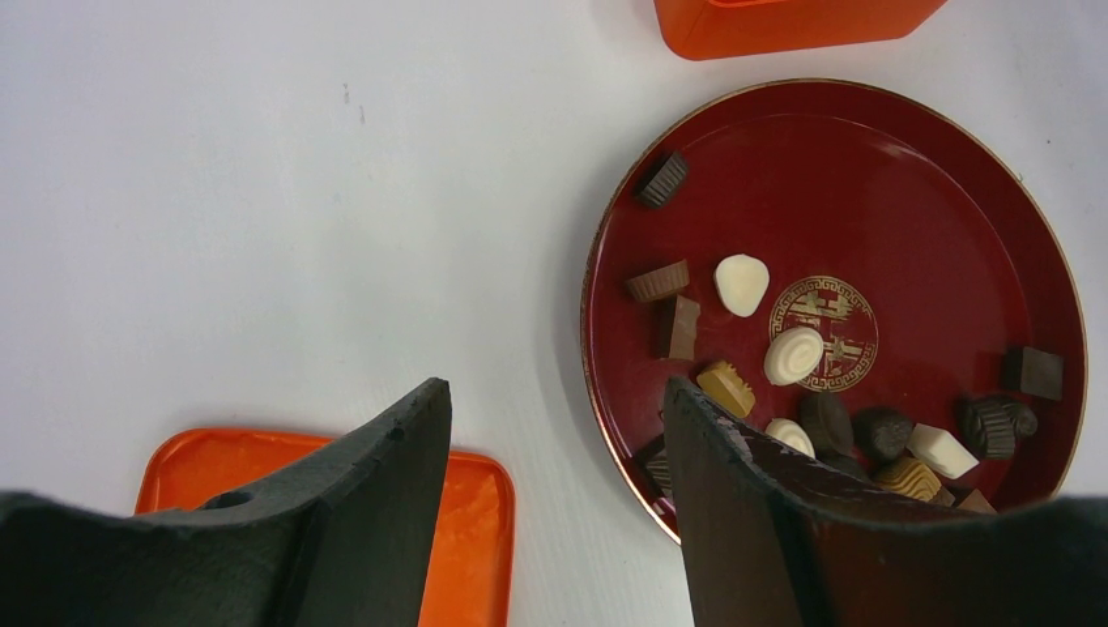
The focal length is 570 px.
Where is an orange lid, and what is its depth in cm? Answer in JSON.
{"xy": [209, 460], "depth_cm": 29.0}
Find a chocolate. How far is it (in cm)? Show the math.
Pixel: (1032, 366)
Opposite edges: (1029, 393), (1038, 351)
Size in pixels = sqrt((1038 - 1029)^2 + (393 - 351)^2) = 43 px
Real size: about 2.6 cm
Distance = focal length * real size / size in pixels = 570 * 2.6 / 43 = 34.5 cm
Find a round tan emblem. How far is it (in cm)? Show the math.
Pixel: (821, 303)
Opposite edges: (795, 282), (858, 382)
Size in pixels = sqrt((858 - 795)^2 + (382 - 282)^2) = 118 px
Real size: about 6.9 cm
Distance = focal length * real size / size in pixels = 570 * 6.9 / 118 = 33.3 cm
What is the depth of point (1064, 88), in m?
0.39
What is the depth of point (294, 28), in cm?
32.9
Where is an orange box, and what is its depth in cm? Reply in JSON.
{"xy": [714, 29], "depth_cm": 32.9}
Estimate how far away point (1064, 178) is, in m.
0.38
